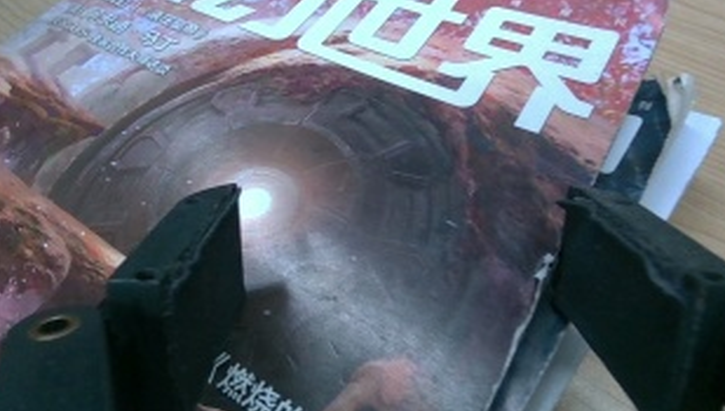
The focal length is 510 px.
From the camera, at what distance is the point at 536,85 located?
0.428ft

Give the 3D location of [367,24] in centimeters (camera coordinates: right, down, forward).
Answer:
(0.1, -5.4, 14.9)

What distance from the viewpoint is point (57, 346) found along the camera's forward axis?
5.9cm

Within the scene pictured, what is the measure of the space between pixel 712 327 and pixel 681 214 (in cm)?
9.5

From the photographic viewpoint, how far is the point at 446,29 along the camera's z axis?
145 mm

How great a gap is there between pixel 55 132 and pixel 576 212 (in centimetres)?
13.1

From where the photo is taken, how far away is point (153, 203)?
109 millimetres

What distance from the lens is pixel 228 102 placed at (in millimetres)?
137

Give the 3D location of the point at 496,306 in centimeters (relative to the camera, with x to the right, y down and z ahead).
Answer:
(2.6, 2.0, 10.1)

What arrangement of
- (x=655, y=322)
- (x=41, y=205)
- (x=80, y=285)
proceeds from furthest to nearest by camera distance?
(x=41, y=205), (x=80, y=285), (x=655, y=322)

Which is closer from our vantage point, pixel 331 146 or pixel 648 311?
pixel 648 311

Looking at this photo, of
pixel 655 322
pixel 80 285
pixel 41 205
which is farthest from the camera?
pixel 41 205

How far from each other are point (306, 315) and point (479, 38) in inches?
3.57

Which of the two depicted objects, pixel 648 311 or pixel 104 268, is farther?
pixel 104 268

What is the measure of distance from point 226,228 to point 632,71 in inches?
4.26

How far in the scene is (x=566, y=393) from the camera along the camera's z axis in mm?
124

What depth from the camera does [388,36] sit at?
0.146 m

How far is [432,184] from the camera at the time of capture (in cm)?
11.8

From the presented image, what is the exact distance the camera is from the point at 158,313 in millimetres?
63

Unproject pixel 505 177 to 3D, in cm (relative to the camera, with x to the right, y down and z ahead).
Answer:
(3.3, -0.7, 11.7)

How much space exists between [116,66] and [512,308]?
0.129m

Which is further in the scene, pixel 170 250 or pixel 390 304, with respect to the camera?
pixel 390 304

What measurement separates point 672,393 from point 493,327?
3.6cm
